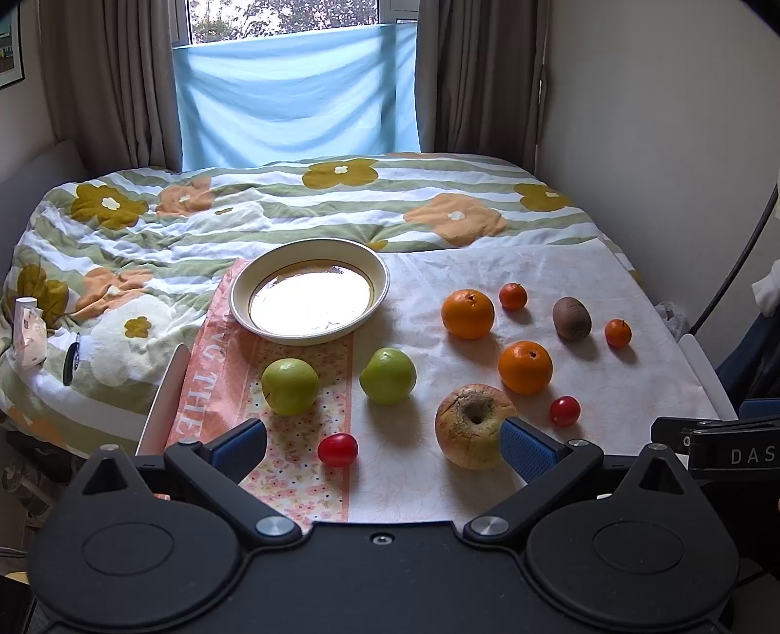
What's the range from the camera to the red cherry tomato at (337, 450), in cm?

Around 29.8 cm.

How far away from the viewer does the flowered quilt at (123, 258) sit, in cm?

88.0 cm.

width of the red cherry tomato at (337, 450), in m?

Maybe 0.035 m.

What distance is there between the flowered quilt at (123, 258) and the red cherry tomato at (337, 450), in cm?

That's roughly 100.9 cm.

